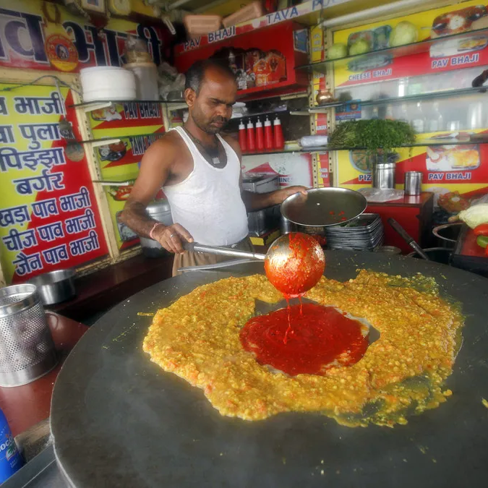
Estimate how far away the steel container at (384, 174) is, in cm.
350.2
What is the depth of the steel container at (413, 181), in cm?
341.0
